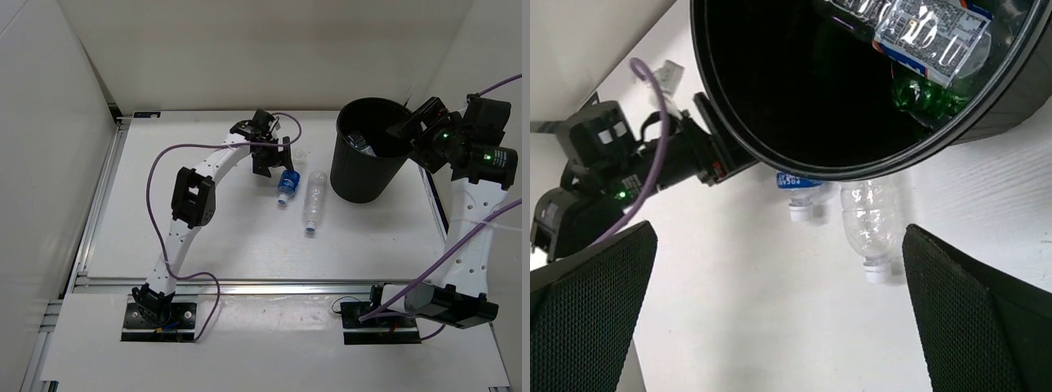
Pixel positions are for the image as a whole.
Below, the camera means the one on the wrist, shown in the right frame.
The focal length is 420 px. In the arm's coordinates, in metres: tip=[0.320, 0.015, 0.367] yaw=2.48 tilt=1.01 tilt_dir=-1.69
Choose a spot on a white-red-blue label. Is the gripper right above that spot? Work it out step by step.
White-red-blue label: pixel (923, 23)
Going straight down, the gripper lands at: (1014, 179)
Gap right in the picture: about -0.036 m
Gap up in the picture: about 0.127 m
Picture right, in the arm's axes = (cos(yaw), sin(yaw)) = (cos(2.48), sin(2.48)) = (-0.789, 0.614)
Picture up, in the arm's axes = (-sin(yaw), cos(yaw)) = (-0.614, -0.789)
Move = gap right * picture right + gap up * picture up = -0.036 * (-0.789, 0.614) + 0.127 * (-0.614, -0.789) = (-0.050, -0.122) m
Goal = tip + move = (0.320, 0.015) + (-0.050, -0.122) = (0.270, -0.107) m
Length of the move = sqrt((-0.050)^2 + (-0.122)^2) = 0.132 m
Lined up (within 0.02 m)? 0.132 >= 0.02, so no
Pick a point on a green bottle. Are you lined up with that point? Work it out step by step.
Green bottle: pixel (923, 97)
Going straight down, the gripper lands at: (1014, 179)
Gap right in the picture: about -0.072 m
Gap up in the picture: about 0.082 m
Picture right, in the arm's axes = (cos(yaw), sin(yaw)) = (cos(2.48), sin(2.48)) = (-0.789, 0.614)
Picture up, in the arm's axes = (-sin(yaw), cos(yaw)) = (-0.614, -0.789)
Move = gap right * picture right + gap up * picture up = -0.072 * (-0.789, 0.614) + 0.082 * (-0.614, -0.789) = (0.006, -0.109) m
Goal = tip + move = (0.320, 0.015) + (0.006, -0.109) = (0.326, -0.094) m
Length of the move = sqrt(0.006^2 + (-0.109)^2) = 0.109 m
Lined up (within 0.02 m)? 0.109 >= 0.02, so no
